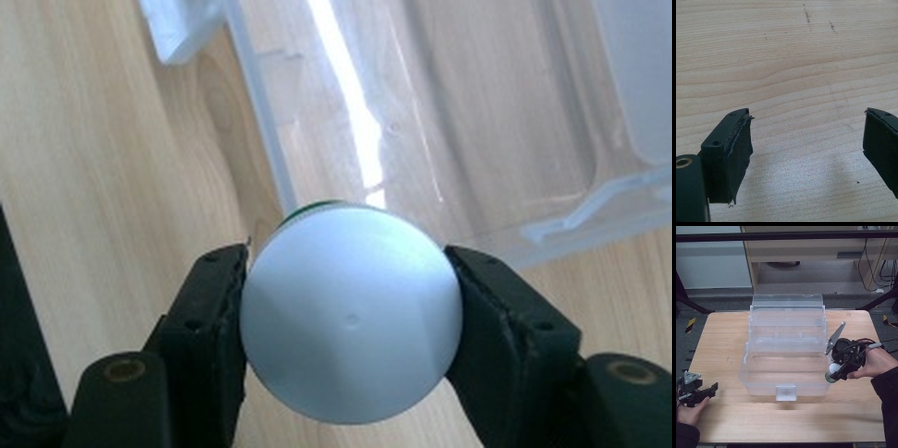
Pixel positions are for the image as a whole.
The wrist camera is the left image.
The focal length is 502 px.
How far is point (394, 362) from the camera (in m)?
0.088
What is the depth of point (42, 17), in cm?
27.6
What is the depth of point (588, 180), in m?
0.285
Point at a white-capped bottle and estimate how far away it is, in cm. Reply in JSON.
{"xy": [348, 311], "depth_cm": 8.7}
